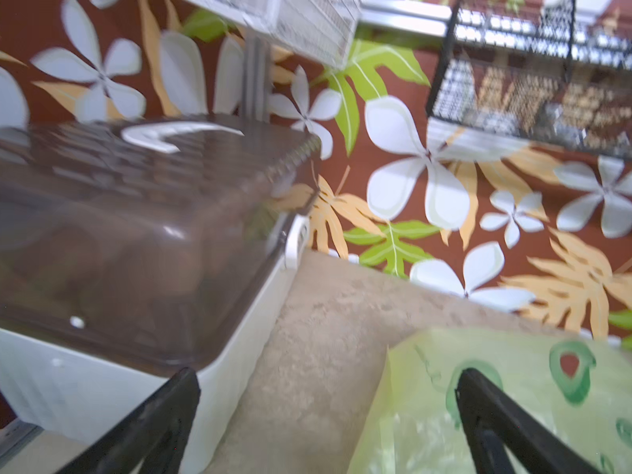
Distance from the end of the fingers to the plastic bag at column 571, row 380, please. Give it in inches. 9.7 inches.
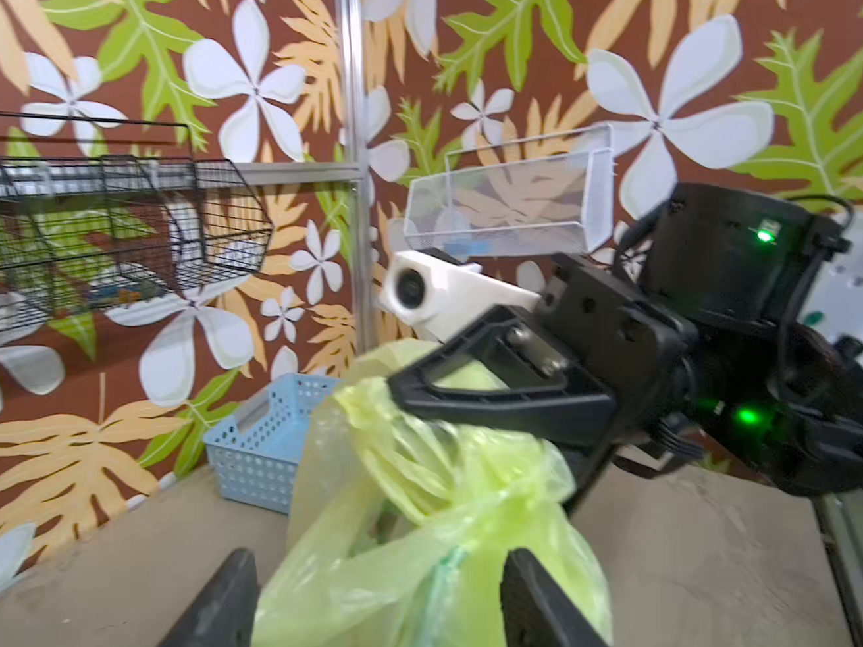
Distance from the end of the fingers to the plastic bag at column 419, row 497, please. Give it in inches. 2.0 inches.
